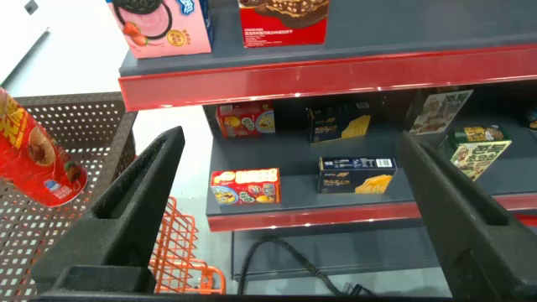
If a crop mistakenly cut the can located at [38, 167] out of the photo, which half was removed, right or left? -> Left
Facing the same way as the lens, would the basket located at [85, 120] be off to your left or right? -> Left
